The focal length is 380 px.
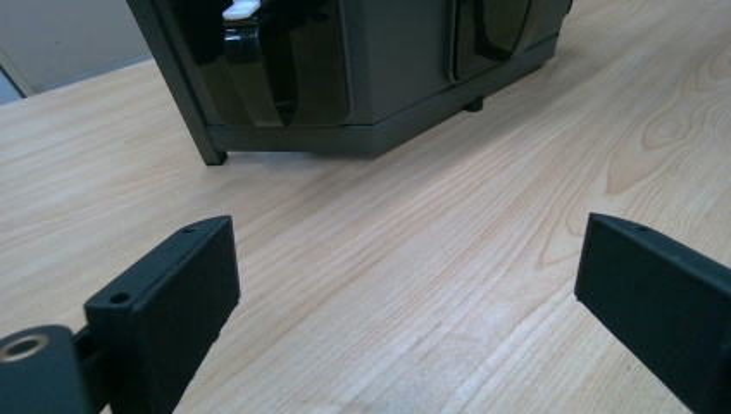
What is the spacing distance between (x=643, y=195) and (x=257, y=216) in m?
0.21

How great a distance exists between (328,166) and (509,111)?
0.15 m

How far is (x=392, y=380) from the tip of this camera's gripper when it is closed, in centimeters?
6.3

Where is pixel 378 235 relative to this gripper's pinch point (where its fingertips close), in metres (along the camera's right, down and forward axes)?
(-0.003, 0.007, 0.084)

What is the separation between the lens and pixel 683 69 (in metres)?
0.31

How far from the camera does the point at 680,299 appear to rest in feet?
0.22

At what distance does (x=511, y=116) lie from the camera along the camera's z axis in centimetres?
27.8

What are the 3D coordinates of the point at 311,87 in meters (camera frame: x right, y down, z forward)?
(-0.030, -0.065, 0.203)

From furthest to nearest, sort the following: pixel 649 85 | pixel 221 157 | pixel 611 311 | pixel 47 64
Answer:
pixel 47 64 → pixel 649 85 → pixel 221 157 → pixel 611 311

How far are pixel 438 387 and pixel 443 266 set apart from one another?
2.26 inches

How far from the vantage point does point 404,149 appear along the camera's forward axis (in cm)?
25.6

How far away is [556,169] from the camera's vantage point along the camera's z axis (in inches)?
8.90

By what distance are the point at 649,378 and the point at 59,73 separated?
1514 mm

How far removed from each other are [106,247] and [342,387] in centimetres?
15.8

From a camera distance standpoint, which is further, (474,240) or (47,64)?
(47,64)

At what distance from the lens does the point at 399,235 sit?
0.643 feet

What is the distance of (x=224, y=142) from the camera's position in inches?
9.68

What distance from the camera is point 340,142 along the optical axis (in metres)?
0.24

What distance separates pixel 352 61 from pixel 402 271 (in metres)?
0.11

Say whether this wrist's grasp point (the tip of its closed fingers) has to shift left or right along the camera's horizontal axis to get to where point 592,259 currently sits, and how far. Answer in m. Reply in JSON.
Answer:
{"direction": "right", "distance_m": 0.046}

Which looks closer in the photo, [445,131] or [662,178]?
[662,178]

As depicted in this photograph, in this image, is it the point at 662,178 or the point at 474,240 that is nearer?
the point at 474,240

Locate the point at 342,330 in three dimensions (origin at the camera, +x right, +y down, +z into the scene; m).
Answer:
(-0.010, 0.052, 0.157)

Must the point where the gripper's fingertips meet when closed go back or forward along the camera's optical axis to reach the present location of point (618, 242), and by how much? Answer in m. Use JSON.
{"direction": "back", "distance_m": 0.032}

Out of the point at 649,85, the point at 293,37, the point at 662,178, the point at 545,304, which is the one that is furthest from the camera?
the point at 649,85

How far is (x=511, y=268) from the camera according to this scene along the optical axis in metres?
0.17

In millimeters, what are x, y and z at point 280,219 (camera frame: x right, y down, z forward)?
(-49, 7, 213)
